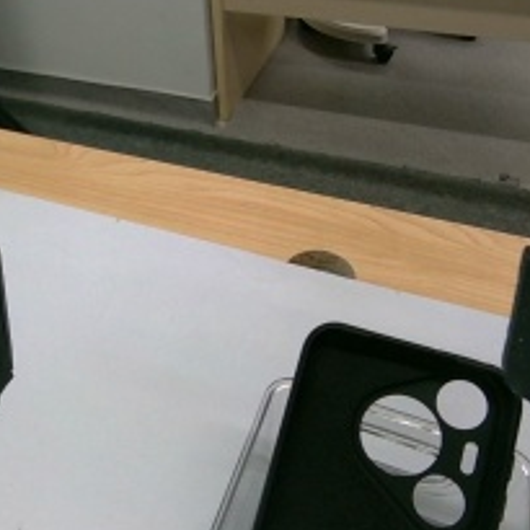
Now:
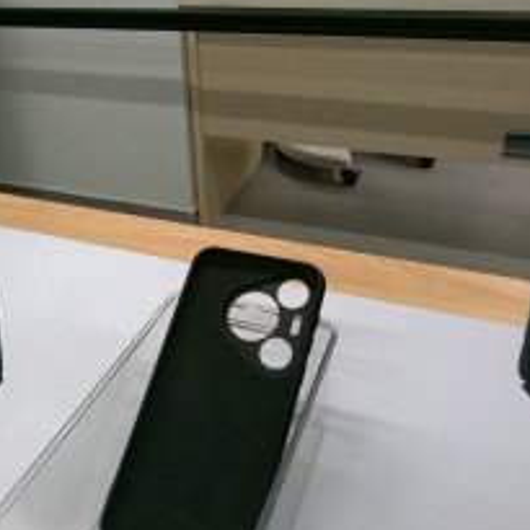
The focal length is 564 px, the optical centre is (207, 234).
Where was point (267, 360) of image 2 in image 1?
[426, 510]
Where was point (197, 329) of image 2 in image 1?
[316, 450]
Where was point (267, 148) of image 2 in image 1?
[291, 21]
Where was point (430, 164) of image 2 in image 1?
[475, 38]
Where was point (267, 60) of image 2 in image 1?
out of view
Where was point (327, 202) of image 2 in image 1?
[357, 84]
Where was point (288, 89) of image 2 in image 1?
out of view
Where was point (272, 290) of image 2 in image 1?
[428, 396]
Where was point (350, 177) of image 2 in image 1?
[383, 53]
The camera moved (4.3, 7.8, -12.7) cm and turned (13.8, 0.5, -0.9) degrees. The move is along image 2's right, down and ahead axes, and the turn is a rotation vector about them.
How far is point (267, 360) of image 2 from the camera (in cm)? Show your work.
Match in image 1: (426, 510)
Lens distortion: small
Without the rotation = (426, 510) rotated by (-13.8, -0.5, 0.9) degrees = (451, 708)
Parallax in y = 708 - 360 = 348 px
Pixels from centre = 708 - 234 = 474 px
Depth = (focal length × move down - pixels from centre × move ahead) / parallax = (564 × 7.8 - 474 × (-12.7)) / 348 = (4399.2 - (-6019.8)) / 348 = 10419 / 348 = 29.9 cm
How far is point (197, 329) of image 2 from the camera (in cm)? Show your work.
Match in image 1: (316, 450)
Lens distortion: small
Without the rotation = (316, 450) rotated by (-13.8, -0.5, 0.9) degrees = (320, 627)
Parallax in y = 627 - 329 = 298 px
Pixels from centre = 627 - 234 = 393 px
Depth = (focal length × move down - pixels from centre × move ahead) / parallax = (564 × 7.8 - 393 × (-12.7)) / 298 = (4399.2 - (-4991.1)) / 298 = 9390.3 / 298 = 31.5 cm
